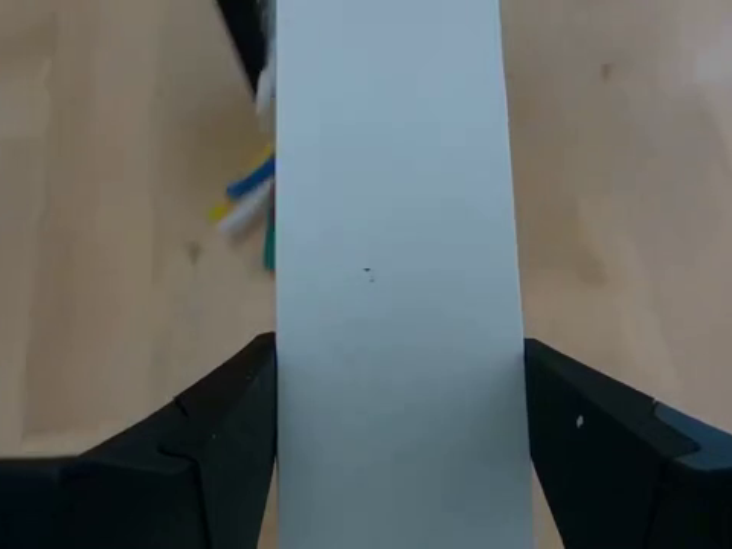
[request] depth from camera for point x=55, y=296
Give it in metres. Tell me briefly.
[reply] 0.179 metres, roughly.
[request] If I'm looking through this camera, how far away is the flat white lid at pixel x=389, y=229? Give it in metres. Tell me briefly.
[reply] It's 0.106 metres away.
[request] Judging from the image, how far is point x=260, y=490 from the flat white lid at pixel x=389, y=229? Give it in metres. Tell me briefly.
[reply] I'd say 0.056 metres.
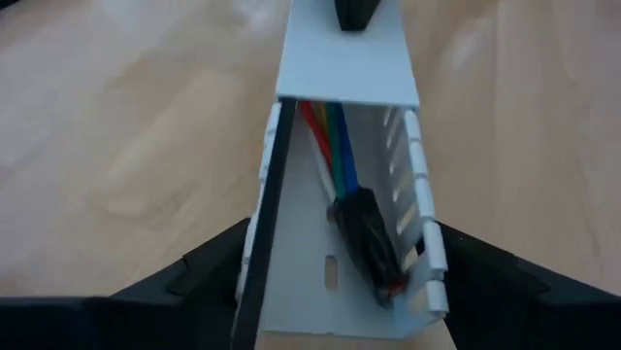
[request] depth from camera for point x=471, y=144
Give it in metres. Tell me briefly.
[reply] 0.164 metres, roughly.
[request] If I'm looking through this camera, how far away is point x=175, y=39? Give it in metres. Tell me briefly.
[reply] It's 0.211 metres away.
[request] Judging from the image, how far is point x=471, y=144 from the slotted white plastic channel at pixel x=345, y=67? Give it in metres. Tell me briefly.
[reply] I'd say 0.095 metres.
